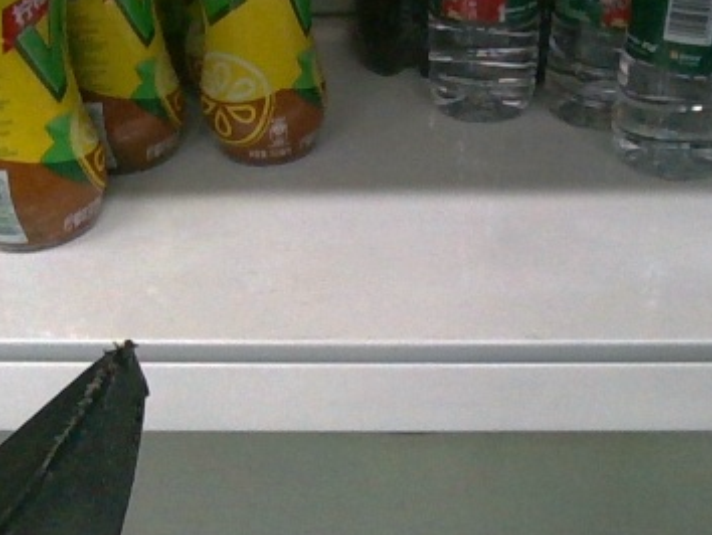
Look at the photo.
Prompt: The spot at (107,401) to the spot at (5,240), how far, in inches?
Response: ~11.9 in.

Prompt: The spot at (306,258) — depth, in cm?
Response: ~36.3 cm.

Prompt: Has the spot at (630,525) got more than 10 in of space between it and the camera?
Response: Yes.

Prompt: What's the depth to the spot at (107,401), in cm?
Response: ~9.0 cm.

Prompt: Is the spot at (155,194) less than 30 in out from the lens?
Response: Yes.

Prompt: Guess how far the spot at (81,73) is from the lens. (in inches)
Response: ~15.2 in.

